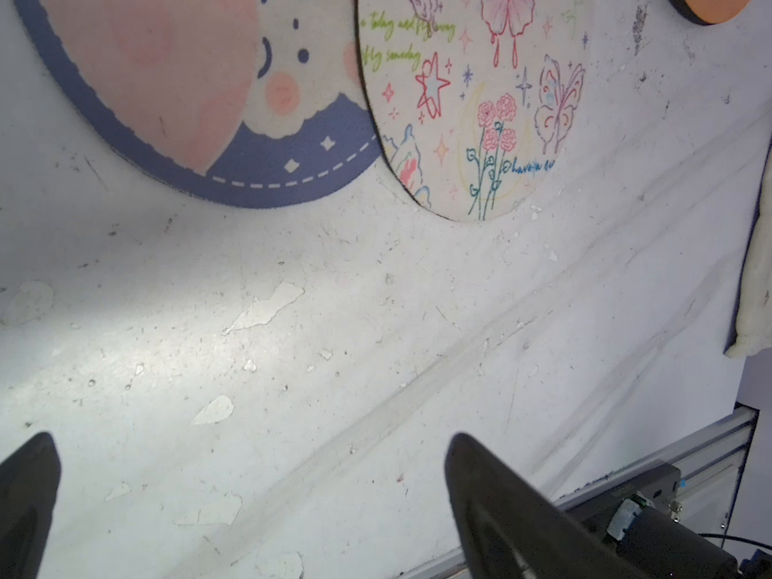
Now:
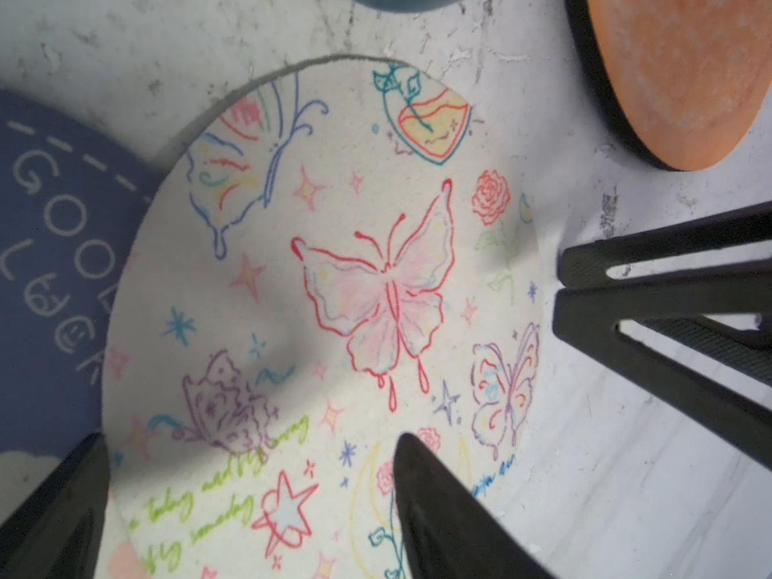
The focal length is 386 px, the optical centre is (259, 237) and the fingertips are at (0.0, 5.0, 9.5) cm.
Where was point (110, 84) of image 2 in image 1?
out of view
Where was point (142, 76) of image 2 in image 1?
out of view
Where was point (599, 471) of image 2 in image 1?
[601, 229]
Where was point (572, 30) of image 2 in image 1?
out of view
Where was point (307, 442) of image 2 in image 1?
[450, 45]
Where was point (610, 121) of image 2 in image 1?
out of view
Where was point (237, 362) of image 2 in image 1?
out of view
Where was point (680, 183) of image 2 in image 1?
[687, 33]
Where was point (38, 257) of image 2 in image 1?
out of view
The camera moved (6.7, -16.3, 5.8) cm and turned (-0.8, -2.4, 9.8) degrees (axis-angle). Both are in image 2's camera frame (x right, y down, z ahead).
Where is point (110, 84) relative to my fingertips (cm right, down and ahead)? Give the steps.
Match in image 1: out of view, so can't triangulate
Depth by eye ≈ 9.0 cm
Right of the camera ≈ -3.5 cm
Down from the camera ≈ -3.3 cm
From the fingertips = (right, down, depth) − fingertips = (-3.5, -3.3, 9.0) − (0.0, 5.0, 9.5) = (-3.5, -8.3, -0.5) cm
Would closing now pinch that exact spot? no
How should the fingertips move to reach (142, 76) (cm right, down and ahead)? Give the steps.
Match in image 1: out of view, so can't triangulate
Depth by eye ≈ 9.2 cm
Right of the camera ≈ -2.8 cm
Down from the camera ≈ -3.6 cm
From the fingertips = (right, down, depth) − fingertips = (-2.8, -3.6, 9.2) − (0.0, 5.0, 9.5) = (-2.8, -8.6, -0.3) cm
Would closing now pinch that exact spot? no
